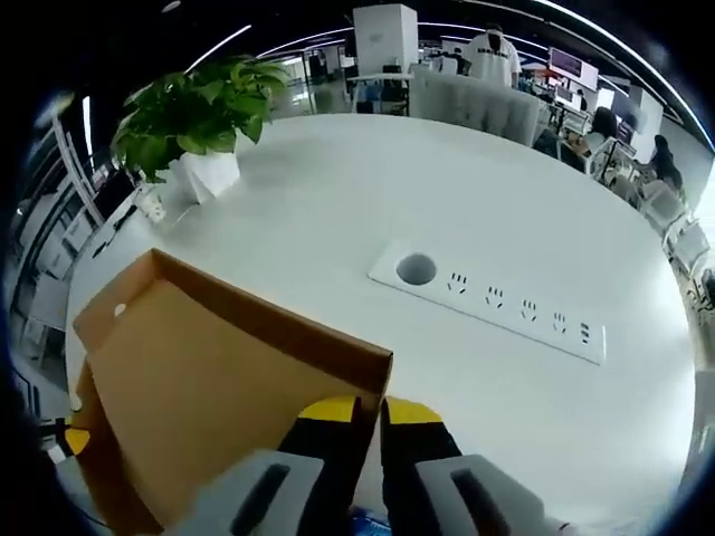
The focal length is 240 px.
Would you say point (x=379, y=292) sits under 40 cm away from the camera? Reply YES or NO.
YES
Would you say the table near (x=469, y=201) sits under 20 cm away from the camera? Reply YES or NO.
NO
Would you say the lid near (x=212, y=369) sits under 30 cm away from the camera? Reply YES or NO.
YES
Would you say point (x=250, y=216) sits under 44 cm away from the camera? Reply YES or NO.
YES
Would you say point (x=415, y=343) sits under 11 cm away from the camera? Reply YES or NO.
NO
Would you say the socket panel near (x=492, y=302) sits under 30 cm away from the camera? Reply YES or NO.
YES
